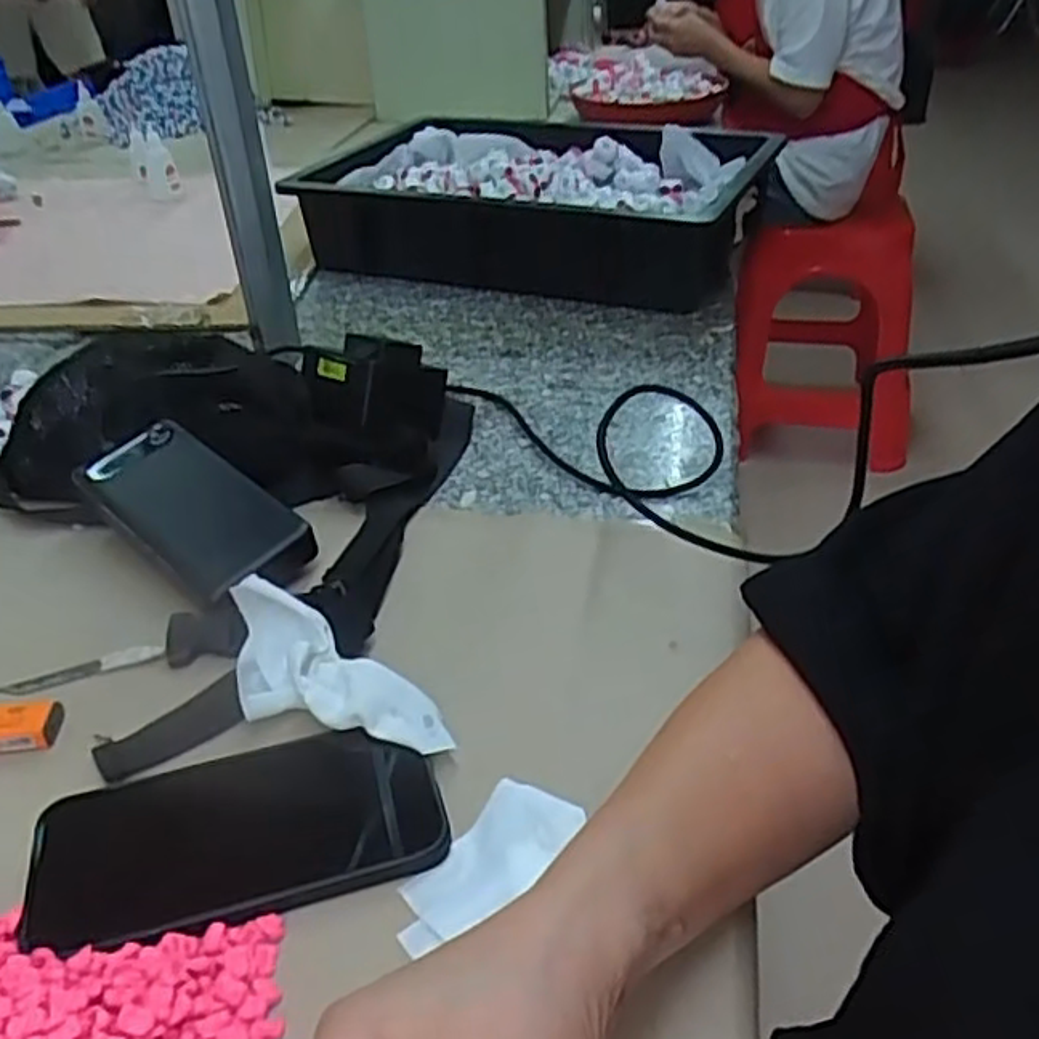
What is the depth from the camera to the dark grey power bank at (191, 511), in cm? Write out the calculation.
Opposite edges: (117, 447), (257, 573)
True span parallel to the image plane ≈ 11.2 cm
Apparent span = √((257 - 117)² + (573 - 447)²) = 188 px
Focal length ≈ 920 px
Depth = focal length × true span / apparent span = 920 × 11.2 / 188 = 54.8 cm
